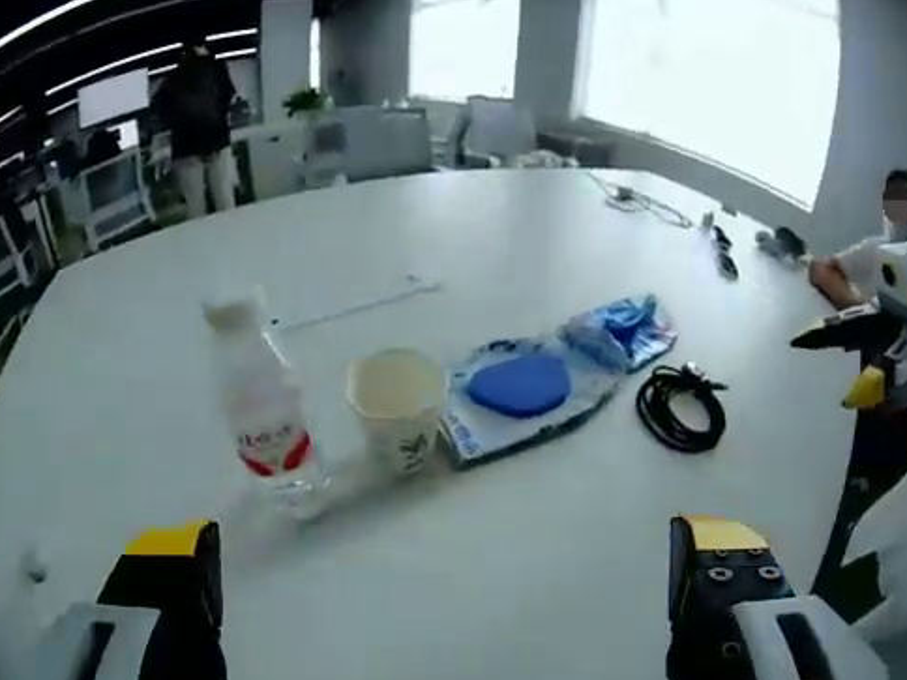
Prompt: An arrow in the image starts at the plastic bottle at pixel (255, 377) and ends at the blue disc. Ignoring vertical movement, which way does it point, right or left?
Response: right

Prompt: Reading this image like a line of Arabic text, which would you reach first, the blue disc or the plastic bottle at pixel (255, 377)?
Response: the blue disc

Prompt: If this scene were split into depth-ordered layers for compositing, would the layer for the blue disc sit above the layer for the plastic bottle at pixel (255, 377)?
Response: no

